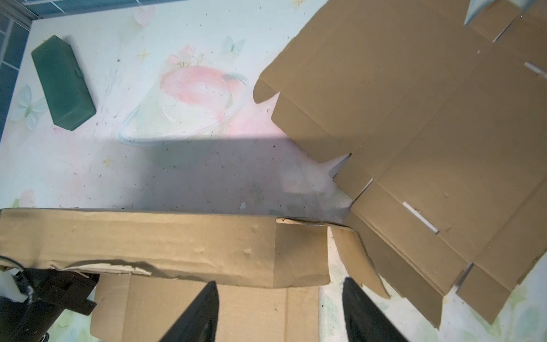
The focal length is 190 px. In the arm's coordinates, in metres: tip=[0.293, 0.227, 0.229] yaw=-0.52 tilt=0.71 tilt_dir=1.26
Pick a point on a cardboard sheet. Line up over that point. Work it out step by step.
Cardboard sheet: at (234, 250)
Going straight down, the gripper lands at: (287, 267)
Gap right in the image ≈ -0.040 m
Gap up in the image ≈ 0.011 m
Image right, in the arm's axes = (cos(yaw), sin(yaw)) = (cos(-0.52), sin(-0.52)) = (0.868, -0.497)
Image up, in the arm's axes = (-sin(yaw), cos(yaw)) = (0.497, 0.868)
Move = gap right * image right + gap up * image up = -0.040 * (0.868, -0.497) + 0.011 * (0.497, 0.868) = (-0.029, 0.029) m
Goal = tip + move = (0.293, 0.227) + (-0.029, 0.029) = (0.264, 0.256) m
Length of the move = sqrt((-0.029)^2 + 0.029^2) = 0.041 m
Lined up before the move (within 0.02 m)? 0.041 >= 0.02, so no
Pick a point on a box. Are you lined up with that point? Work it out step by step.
Box: at (401, 89)
Going straight down, the gripper lands at: (287, 267)
Gap right in the image ≈ 0.169 m
Gap up in the image ≈ 0.227 m
Image right, in the arm's axes = (cos(yaw), sin(yaw)) = (cos(-0.52), sin(-0.52)) = (0.868, -0.497)
Image up, in the arm's axes = (-sin(yaw), cos(yaw)) = (0.497, 0.868)
Move = gap right * image right + gap up * image up = 0.169 * (0.868, -0.497) + 0.227 * (0.497, 0.868) = (0.260, 0.113) m
Goal = tip + move = (0.293, 0.227) + (0.260, 0.113) = (0.553, 0.340) m
Length of the move = sqrt(0.260^2 + 0.113^2) = 0.283 m
Lined up (within 0.02 m)? 0.283 >= 0.02, so no
